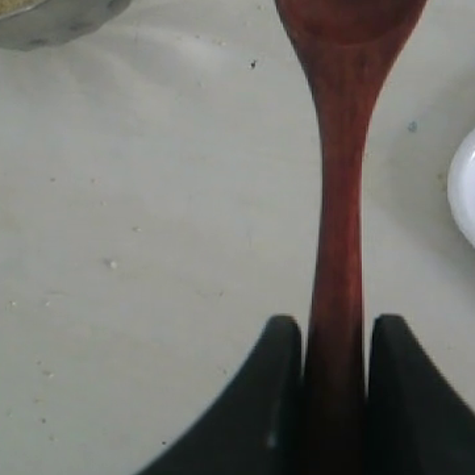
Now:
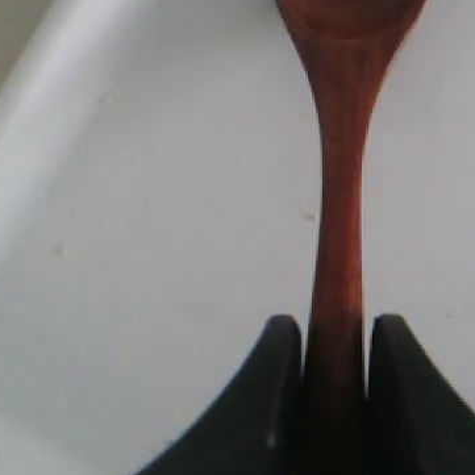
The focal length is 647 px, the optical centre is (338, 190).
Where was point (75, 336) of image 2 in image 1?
out of view
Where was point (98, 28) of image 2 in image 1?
out of view
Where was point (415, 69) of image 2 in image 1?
out of view
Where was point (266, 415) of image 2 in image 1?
on the gripper
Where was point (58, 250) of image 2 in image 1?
out of view
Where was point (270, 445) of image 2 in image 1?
on the gripper
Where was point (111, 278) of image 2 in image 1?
out of view
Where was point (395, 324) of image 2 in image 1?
on the gripper
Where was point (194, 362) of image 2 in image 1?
out of view
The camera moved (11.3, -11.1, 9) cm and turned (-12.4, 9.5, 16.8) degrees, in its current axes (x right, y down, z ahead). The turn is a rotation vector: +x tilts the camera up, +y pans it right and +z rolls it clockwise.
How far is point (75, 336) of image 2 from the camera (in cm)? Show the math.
Match in image 1: out of view, so can't triangulate
Estimated depth ≈ 17.0 cm
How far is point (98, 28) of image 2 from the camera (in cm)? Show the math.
Match in image 1: out of view, so can't triangulate
Estimated depth ≈ 16.9 cm
